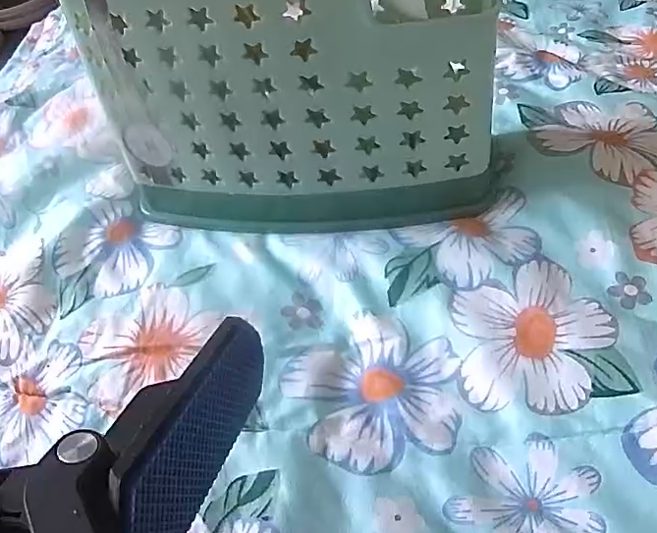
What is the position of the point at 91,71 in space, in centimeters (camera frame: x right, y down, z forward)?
(-10.6, -7.7, 23.7)

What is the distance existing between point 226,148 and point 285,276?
0.198 feet

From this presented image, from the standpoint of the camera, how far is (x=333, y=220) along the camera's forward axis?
0.910ft

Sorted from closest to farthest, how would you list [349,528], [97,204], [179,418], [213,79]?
1. [179,418]
2. [349,528]
3. [213,79]
4. [97,204]

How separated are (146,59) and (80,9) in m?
0.04

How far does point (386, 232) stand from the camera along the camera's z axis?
271 millimetres

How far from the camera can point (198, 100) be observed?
234mm

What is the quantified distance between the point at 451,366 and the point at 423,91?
106 mm

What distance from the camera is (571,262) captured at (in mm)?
237

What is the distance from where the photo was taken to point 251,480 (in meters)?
0.21

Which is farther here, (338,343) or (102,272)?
(102,272)

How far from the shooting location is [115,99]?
0.25m

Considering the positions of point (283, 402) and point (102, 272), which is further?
point (102, 272)

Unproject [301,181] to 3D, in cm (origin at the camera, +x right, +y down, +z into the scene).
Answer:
(-1.2, -3.7, 26.2)

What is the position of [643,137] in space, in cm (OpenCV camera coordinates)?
(15.7, -6.2, 26.7)

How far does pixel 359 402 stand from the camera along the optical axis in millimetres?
227

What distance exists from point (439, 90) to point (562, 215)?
83 millimetres

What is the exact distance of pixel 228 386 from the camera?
11.0 centimetres

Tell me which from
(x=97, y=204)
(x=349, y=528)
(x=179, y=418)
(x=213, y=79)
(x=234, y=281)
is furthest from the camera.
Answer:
(x=97, y=204)

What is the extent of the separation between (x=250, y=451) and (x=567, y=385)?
120 millimetres

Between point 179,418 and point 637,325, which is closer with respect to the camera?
point 179,418

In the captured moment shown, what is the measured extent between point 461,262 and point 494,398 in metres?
0.06

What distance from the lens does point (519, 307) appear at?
0.756ft
